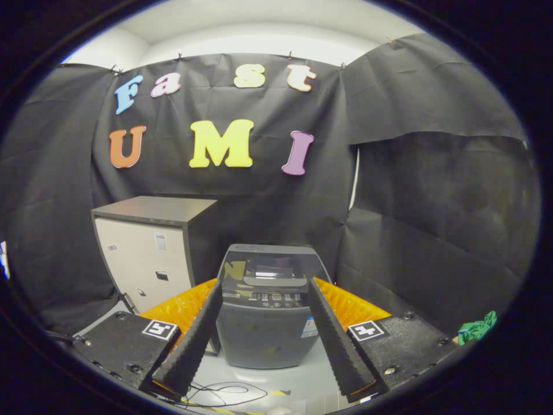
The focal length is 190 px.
At which pixel can you see a grey cabinet, and how far away, in cm? If it isn't there, say "skip".
(148, 253), 37.6 centimeters

Need depth of the spot at pixel (413, 225) from the camera.
59.4 centimeters

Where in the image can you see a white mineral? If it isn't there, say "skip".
skip

I'd like to know the distance between the spot at pixel (413, 215) and the spot at pixel (208, 122).
103.3 centimeters

